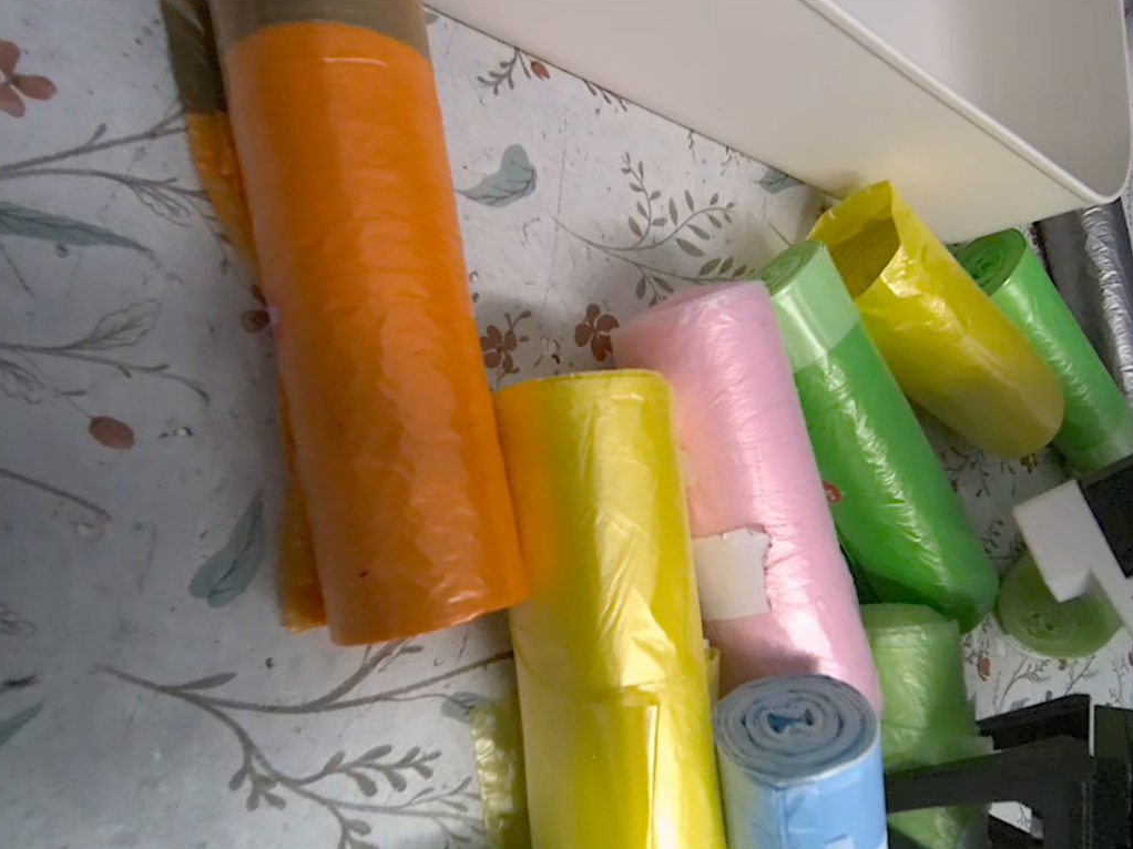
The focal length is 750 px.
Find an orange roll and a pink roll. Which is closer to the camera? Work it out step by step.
Orange roll: at (332, 89), depth ≈ 14.9 cm
Pink roll: at (775, 583), depth ≈ 20.9 cm
Compare the depths: 14.9 < 20.9
Answer: orange roll
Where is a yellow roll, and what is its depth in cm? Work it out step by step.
Location: (628, 837)
Endpoints: (518, 675), (706, 654)
Size in pixels = √((706 - 518)² + (675 - 654)²) = 189 px
Physical size ≈ 4.6 cm
Depth = focal length · physical size / size in pixels = 750 · 4.6 / 189 = 18.3 cm
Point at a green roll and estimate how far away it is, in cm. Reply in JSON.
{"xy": [908, 541], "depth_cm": 26.4}
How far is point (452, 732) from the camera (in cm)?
19.3
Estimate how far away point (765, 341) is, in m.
0.208
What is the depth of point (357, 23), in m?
0.153
